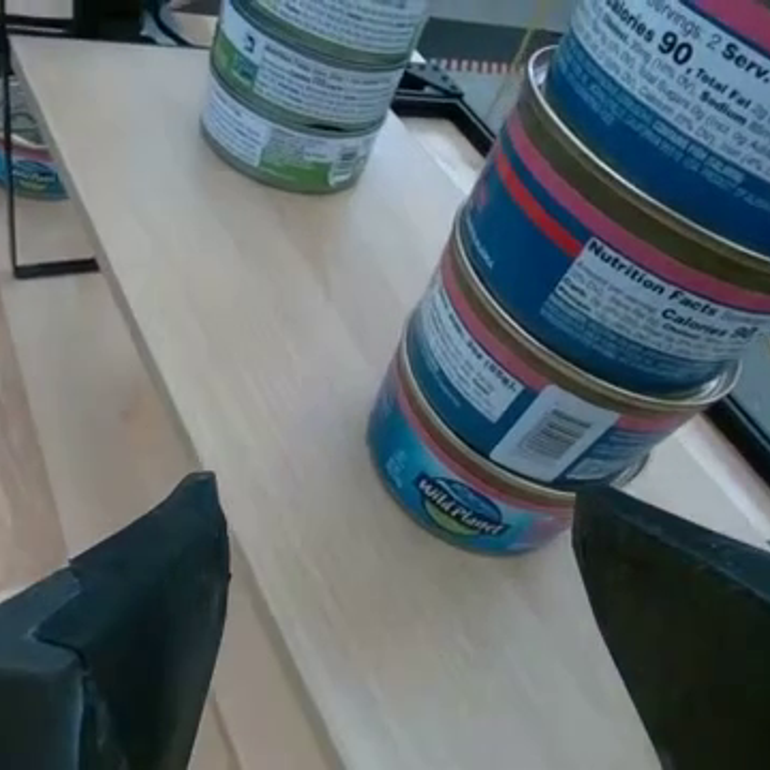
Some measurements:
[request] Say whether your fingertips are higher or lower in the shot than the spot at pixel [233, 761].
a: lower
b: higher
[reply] b
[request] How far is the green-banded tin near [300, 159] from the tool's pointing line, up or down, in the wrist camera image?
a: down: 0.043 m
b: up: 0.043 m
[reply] b
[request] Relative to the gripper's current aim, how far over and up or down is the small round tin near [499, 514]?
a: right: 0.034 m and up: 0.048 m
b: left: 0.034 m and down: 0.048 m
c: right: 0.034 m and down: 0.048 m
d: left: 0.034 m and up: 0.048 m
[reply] c
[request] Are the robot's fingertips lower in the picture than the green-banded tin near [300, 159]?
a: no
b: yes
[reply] b
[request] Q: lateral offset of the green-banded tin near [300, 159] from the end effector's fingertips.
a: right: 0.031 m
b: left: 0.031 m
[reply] b
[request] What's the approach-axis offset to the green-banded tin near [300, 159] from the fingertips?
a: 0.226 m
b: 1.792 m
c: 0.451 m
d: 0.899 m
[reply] a
